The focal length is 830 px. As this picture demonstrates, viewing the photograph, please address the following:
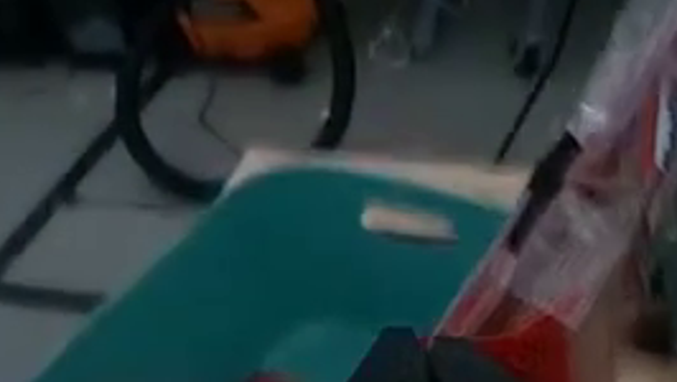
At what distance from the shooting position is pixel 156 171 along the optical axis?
2.109 m

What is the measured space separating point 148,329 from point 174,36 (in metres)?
2.234

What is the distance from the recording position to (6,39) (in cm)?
277.8

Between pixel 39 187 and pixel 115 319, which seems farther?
pixel 39 187

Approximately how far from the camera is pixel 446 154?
216.6 cm

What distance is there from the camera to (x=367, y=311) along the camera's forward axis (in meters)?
0.515

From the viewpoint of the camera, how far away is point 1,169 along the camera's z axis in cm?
229.6

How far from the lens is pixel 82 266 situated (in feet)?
6.327

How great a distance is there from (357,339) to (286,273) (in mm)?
61

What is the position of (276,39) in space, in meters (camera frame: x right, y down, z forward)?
(-0.184, -0.449, 2.494)

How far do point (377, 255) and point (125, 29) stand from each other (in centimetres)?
230.5

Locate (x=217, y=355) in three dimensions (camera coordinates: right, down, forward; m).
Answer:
(-0.069, 0.095, 0.472)

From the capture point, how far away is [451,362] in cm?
9.3

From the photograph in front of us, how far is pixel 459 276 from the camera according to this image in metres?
0.474

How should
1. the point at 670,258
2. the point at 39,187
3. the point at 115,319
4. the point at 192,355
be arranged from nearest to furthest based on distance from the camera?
the point at 115,319
the point at 192,355
the point at 670,258
the point at 39,187

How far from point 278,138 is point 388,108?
1.090ft

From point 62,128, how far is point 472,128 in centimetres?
119.4

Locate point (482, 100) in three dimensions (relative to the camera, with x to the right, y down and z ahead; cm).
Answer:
(41.1, -25.5, 236.2)

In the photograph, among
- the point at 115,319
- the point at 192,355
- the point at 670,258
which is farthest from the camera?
the point at 670,258

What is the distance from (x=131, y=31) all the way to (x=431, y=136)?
3.427 feet

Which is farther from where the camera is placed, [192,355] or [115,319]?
[192,355]

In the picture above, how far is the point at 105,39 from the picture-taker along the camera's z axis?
2.674 m

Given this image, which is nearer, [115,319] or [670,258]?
[115,319]
